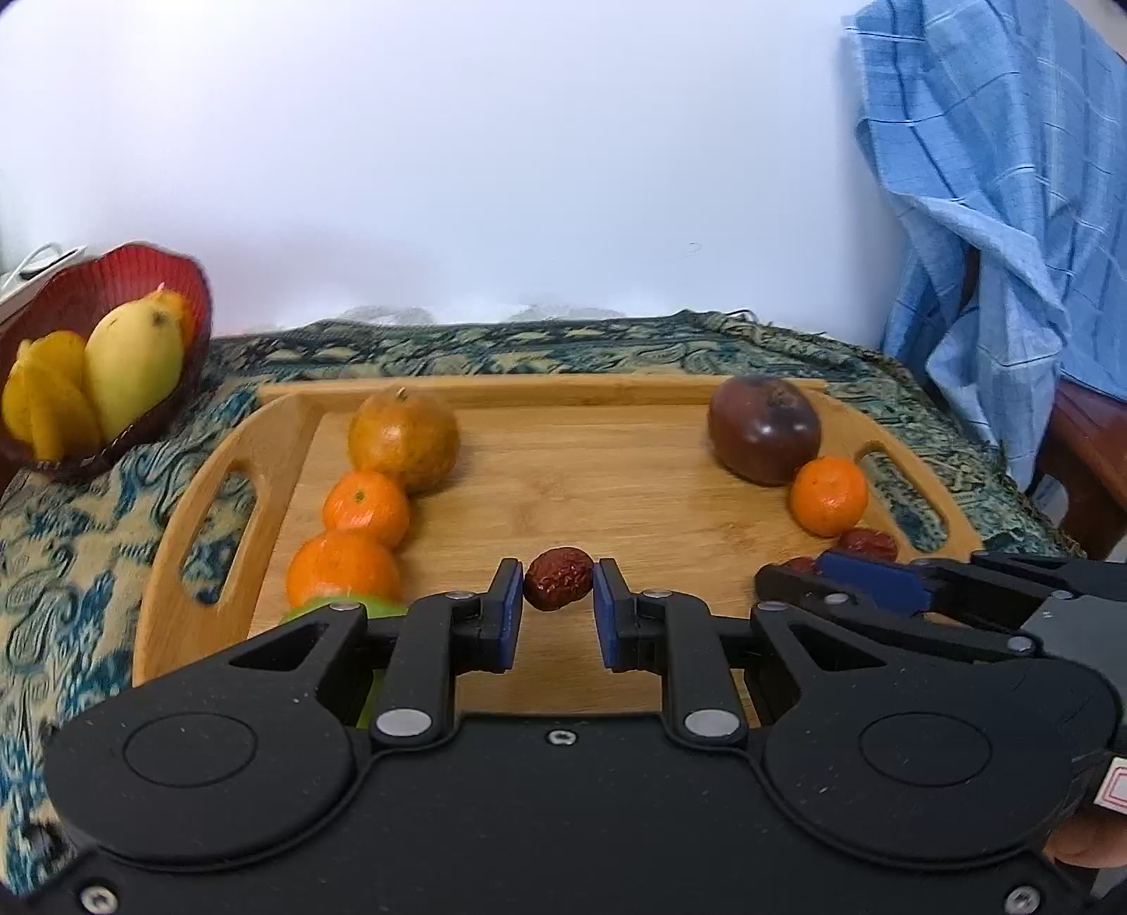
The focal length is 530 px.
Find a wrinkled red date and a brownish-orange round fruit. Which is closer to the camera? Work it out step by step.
Wrinkled red date: pixel (559, 576), depth ≈ 15.2 cm
Brownish-orange round fruit: pixel (403, 439), depth ≈ 22.0 cm
Comparison: 15.2 < 22.0
Closer to the camera: wrinkled red date
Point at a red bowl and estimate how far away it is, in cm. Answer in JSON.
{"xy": [189, 296], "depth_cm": 32.1}
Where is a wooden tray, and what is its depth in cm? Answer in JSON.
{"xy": [563, 485], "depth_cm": 25.8}
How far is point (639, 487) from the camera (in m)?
0.260
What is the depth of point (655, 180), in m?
0.488
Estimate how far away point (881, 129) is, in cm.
40.7
